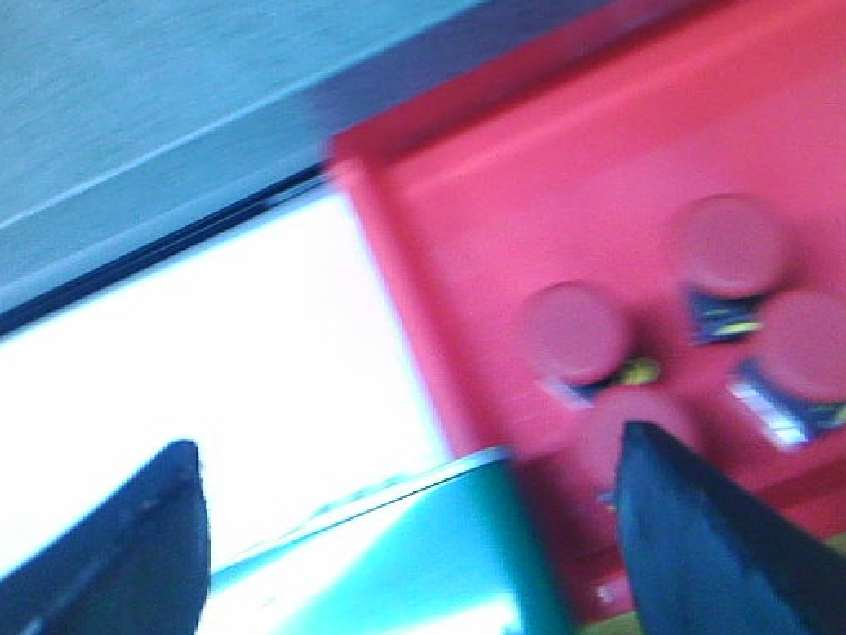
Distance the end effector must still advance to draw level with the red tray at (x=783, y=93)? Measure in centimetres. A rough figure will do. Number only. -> 27
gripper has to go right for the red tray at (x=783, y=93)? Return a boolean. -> true
